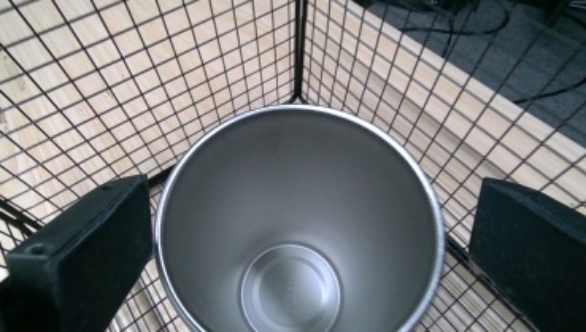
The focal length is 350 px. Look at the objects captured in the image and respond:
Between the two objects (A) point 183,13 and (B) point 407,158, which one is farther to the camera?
(A) point 183,13

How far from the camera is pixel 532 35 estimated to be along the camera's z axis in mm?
1416

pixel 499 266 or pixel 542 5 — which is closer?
pixel 499 266

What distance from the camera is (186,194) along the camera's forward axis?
0.372 feet

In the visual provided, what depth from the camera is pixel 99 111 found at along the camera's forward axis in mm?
282

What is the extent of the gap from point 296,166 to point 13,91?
11.73 inches

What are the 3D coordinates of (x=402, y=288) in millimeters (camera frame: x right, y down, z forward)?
(34, 38, 109)

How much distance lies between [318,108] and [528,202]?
0.07m

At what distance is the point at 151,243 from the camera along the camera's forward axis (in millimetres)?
86

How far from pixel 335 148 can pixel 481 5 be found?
173.3cm

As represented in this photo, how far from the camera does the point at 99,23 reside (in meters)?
0.34

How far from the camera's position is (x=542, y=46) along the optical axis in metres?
1.38

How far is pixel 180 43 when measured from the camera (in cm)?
32.7

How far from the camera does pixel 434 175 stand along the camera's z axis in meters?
0.25

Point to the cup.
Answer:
(297, 234)

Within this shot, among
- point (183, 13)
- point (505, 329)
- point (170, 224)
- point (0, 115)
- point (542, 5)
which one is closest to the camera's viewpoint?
point (170, 224)

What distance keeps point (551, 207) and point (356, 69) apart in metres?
0.26

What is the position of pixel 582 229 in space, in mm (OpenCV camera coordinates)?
(53, 12, 66)
